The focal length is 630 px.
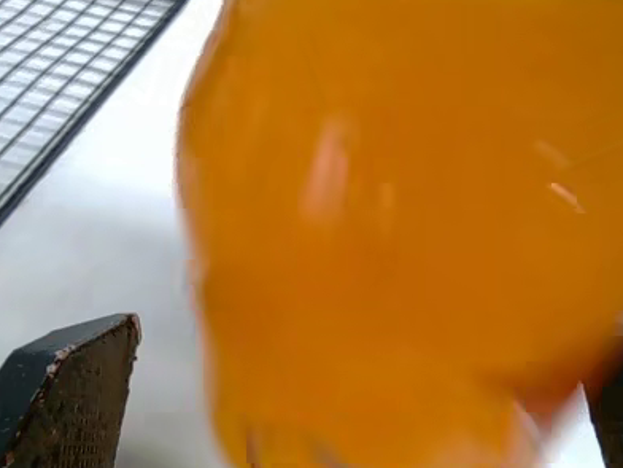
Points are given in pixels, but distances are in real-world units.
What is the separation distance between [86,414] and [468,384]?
48 mm

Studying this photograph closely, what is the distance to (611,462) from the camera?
0.09 meters

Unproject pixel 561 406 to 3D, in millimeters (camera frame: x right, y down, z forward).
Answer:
(35, 24, 86)

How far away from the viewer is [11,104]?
9.88 inches

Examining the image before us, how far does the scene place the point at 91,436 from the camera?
3.09 inches

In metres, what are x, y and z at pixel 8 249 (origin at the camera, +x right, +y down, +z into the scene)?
(-0.095, 0.005, 0.194)

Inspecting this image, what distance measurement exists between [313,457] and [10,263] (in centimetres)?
14.2

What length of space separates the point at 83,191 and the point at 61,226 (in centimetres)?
2.0

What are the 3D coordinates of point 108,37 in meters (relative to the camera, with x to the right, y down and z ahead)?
(-0.097, -0.094, 0.306)

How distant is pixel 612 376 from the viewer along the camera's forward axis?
87 millimetres

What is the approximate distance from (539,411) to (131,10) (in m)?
0.31

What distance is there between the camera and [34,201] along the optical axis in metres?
0.21

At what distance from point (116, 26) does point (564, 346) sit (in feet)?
0.96

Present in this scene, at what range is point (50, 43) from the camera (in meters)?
0.29

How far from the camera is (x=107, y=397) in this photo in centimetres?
8.5

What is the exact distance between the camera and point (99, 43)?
29.9 centimetres

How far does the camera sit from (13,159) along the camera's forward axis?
0.744ft
